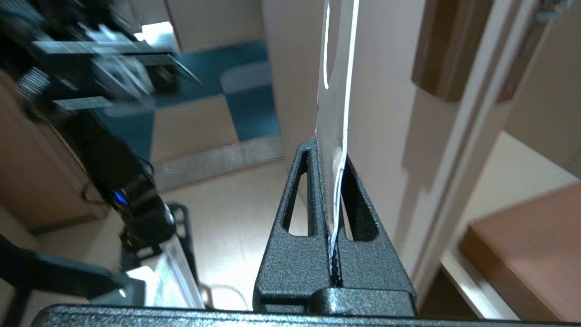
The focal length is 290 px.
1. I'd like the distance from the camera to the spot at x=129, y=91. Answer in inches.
11 inches
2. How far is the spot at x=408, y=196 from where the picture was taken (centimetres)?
52 centimetres
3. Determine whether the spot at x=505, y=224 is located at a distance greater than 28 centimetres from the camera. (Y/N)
Y
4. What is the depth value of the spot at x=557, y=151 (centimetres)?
79 centimetres
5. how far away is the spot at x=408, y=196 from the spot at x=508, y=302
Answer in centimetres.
29 centimetres
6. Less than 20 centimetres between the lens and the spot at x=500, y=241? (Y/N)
N
